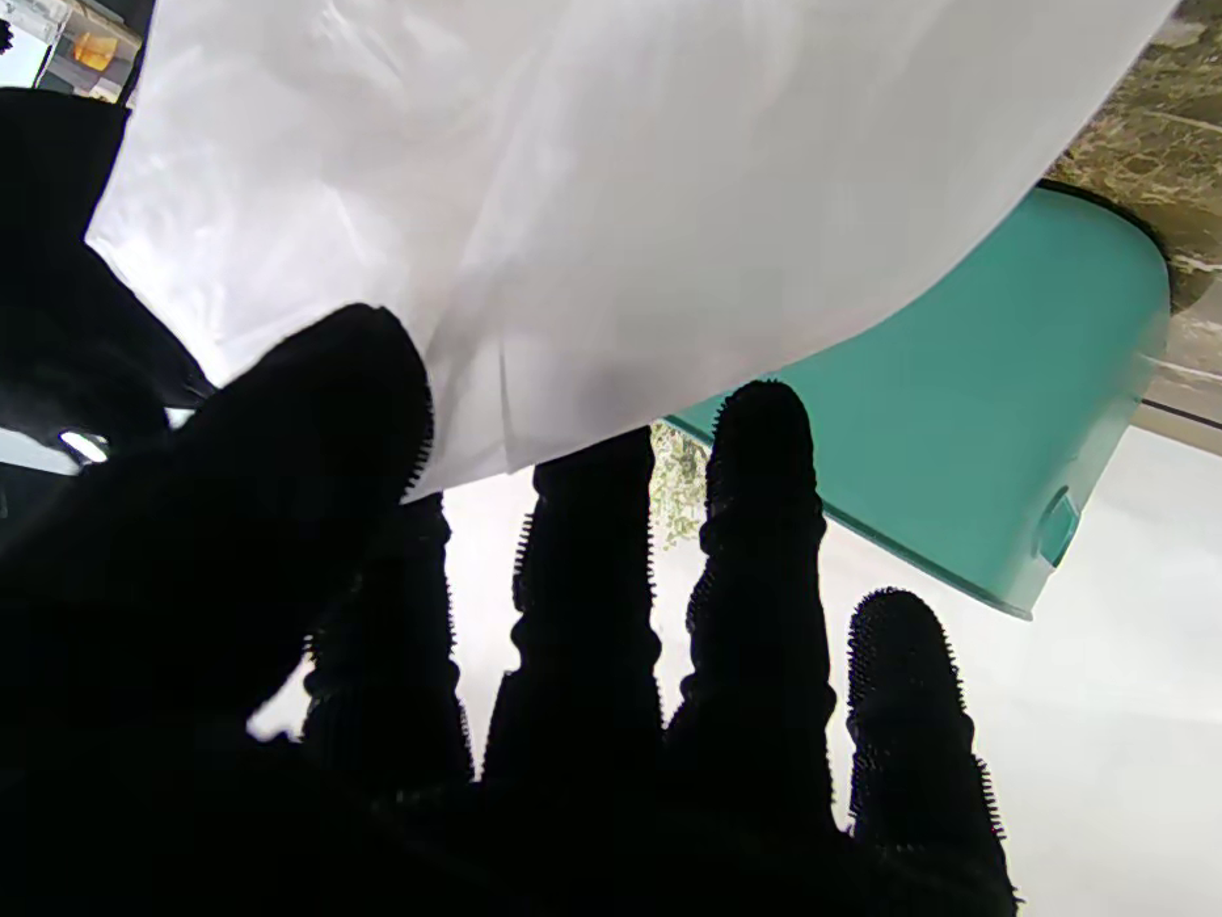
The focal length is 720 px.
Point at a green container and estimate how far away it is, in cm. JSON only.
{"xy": [976, 400], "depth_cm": 26.2}
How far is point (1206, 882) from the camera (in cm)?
40.7
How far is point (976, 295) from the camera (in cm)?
26.8
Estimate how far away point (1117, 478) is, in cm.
49.8
